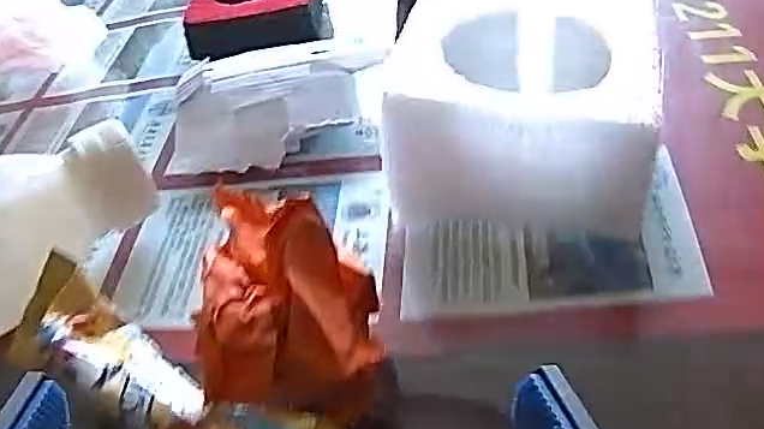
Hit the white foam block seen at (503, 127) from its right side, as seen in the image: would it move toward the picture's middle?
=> yes
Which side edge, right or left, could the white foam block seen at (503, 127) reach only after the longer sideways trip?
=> left
